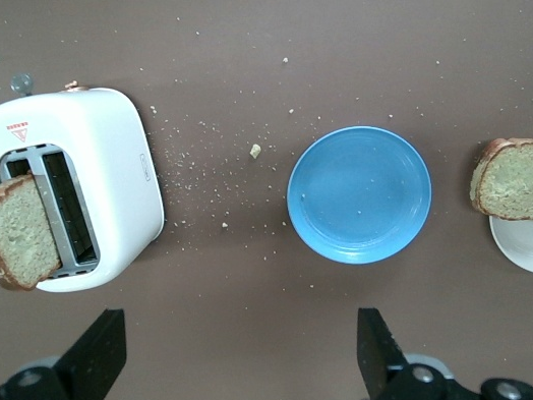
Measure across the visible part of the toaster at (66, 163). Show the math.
Actual size ≈ 21.3 cm
Edges: (46, 94), (103, 283)
Apparent size = √((103 - 46)² + (283 - 94)²) = 197 px
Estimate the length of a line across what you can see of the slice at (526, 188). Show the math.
Actual size ≈ 10.9 cm
Edges: (523, 219), (532, 139)
Apparent size = √((532 - 523)² + (219 - 139)²) = 81 px
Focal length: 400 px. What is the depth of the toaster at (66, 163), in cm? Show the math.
Depth = focal length × actual size / apparent size = 400 × 21.3 / 197 = 43.2 cm
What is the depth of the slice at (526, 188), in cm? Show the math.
Depth = focal length × actual size / apparent size = 400 × 10.9 / 81 = 53.8 cm
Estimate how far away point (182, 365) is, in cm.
64.3
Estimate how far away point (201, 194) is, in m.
0.58
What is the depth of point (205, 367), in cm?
64.2
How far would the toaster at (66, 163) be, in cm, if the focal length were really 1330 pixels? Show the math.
Depth = focal length × actual size / apparent size = 1330 × 21.3 / 197 = 143.8 cm
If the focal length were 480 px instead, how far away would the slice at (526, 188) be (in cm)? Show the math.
Depth = focal length × actual size / apparent size = 480 × 10.9 / 81 = 64.6 cm
